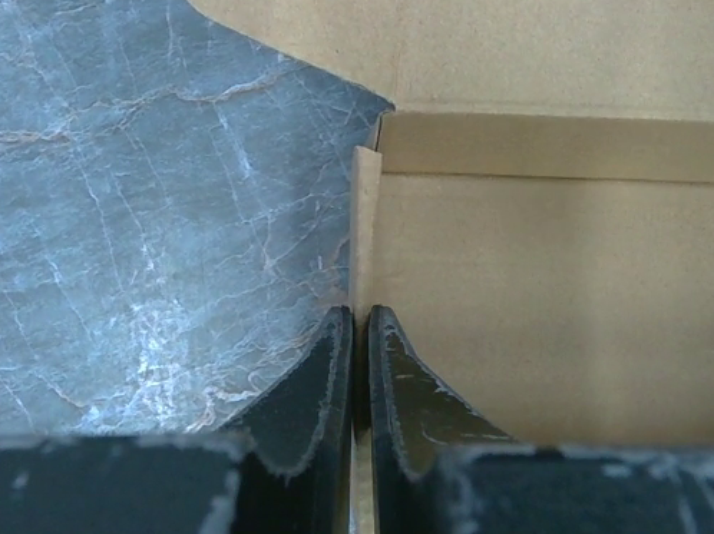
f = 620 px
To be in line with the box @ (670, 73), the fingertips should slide 2.8 inches right.
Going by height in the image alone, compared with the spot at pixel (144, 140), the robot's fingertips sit lower.
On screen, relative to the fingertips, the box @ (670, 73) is higher.
